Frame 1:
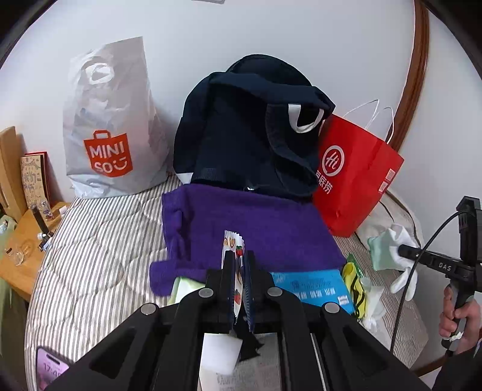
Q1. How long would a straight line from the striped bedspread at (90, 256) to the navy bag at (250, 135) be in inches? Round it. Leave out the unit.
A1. 17

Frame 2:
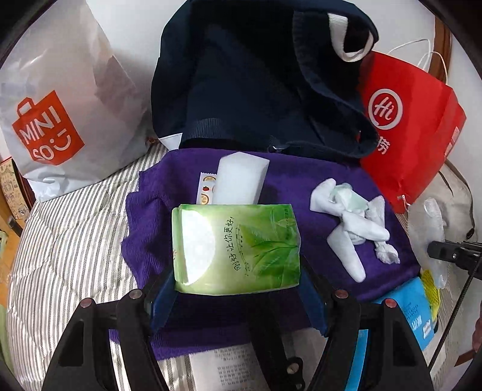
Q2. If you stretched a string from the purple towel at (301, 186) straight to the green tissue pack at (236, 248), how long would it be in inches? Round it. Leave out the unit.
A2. 7

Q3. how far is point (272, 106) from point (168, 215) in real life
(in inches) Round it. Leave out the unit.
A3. 10

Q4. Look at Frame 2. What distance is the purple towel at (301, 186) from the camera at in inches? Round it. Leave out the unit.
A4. 10

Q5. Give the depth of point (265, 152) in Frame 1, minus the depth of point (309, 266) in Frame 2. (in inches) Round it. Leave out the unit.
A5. 14

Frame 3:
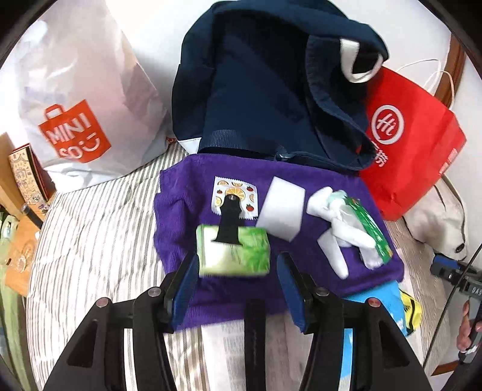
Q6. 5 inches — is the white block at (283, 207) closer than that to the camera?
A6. No.

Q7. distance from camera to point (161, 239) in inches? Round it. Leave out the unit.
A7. 7

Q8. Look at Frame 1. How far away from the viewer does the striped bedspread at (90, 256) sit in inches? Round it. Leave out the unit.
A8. 9

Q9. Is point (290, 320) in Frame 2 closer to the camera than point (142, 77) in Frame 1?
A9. Yes.

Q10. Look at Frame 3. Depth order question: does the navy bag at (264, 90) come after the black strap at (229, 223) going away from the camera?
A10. Yes.

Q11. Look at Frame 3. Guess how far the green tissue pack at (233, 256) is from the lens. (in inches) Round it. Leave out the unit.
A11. 7

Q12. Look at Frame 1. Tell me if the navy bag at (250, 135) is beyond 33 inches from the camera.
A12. No.

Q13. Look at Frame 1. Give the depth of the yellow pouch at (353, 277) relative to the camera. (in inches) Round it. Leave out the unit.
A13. 11

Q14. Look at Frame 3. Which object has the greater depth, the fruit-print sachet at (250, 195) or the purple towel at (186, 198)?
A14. fruit-print sachet

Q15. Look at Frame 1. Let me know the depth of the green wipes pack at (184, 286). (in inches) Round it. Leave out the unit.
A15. 9

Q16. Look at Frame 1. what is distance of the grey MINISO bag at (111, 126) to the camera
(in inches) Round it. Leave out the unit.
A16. 9

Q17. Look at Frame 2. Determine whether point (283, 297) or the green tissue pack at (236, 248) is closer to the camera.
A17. green tissue pack at (236, 248)

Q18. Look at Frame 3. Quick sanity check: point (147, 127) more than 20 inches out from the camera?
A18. No.

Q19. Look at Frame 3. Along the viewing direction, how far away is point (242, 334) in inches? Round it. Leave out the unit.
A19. 6

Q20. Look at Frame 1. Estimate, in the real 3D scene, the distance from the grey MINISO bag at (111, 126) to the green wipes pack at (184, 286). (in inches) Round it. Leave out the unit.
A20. 10

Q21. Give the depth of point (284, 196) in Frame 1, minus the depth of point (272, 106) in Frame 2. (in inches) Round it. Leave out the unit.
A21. 6

